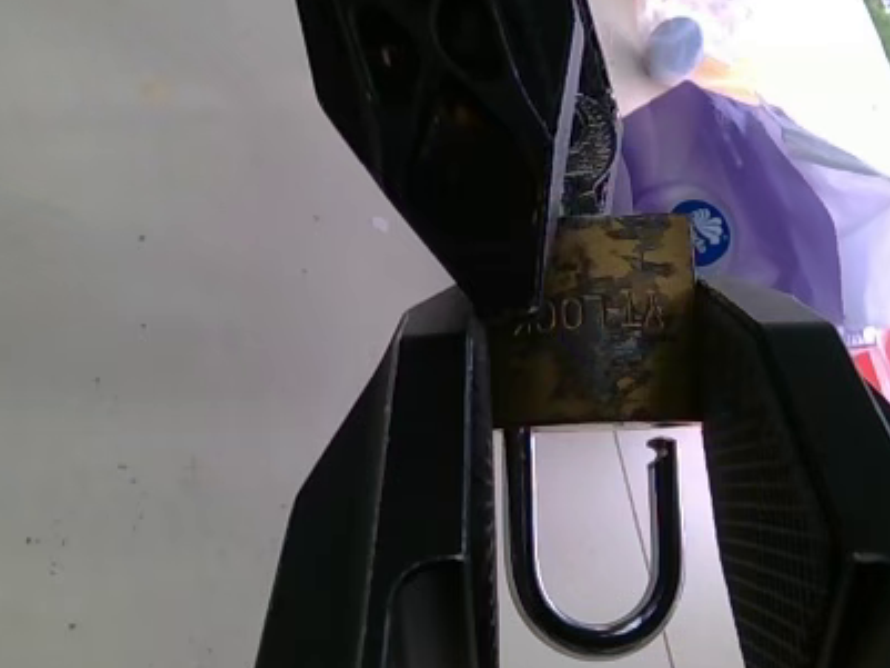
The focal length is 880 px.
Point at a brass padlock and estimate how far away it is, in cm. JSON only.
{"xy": [602, 353], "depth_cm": 9.2}
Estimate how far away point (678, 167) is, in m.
0.317
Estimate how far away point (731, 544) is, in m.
0.085
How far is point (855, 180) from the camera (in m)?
0.290
